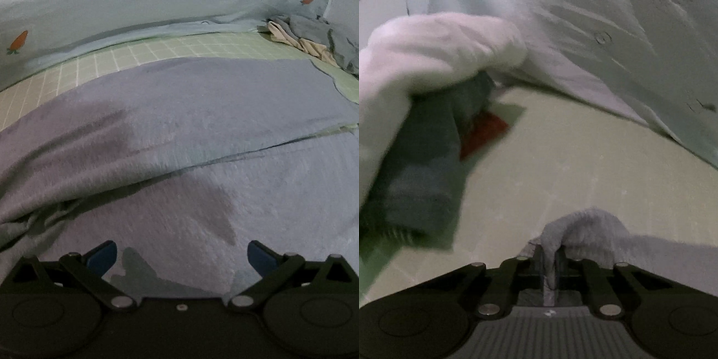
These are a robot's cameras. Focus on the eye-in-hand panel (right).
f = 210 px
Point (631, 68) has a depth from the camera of 29.0 centimetres.
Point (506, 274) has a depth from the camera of 8.1 centimetres.
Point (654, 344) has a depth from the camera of 3.5 centimetres.
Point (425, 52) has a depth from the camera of 13.5 centimetres.
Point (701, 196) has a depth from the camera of 26.3 centimetres.
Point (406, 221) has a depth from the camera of 14.6 centimetres.
